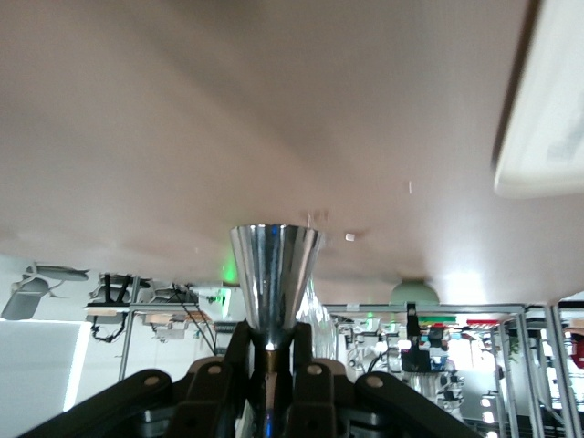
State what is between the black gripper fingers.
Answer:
A shiny metal cup with a flared shape is between the gripper fingers.
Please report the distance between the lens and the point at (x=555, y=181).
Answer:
The point at (x=555, y=181) appears at a camera distance of 31.1 cm.
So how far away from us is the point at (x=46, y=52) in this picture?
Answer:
The depth of the point at (x=46, y=52) is 18.2 cm.
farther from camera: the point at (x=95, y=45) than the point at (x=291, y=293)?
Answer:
Yes.
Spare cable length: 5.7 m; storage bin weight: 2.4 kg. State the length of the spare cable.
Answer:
5.7 m
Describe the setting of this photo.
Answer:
It is a bright indoor workspace with metal frames and equipment in the background, shown upside down.
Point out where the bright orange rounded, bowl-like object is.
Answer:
The rounded, bowl-like object is pale green, not orange, and it is against the plain pale surface right of centre.
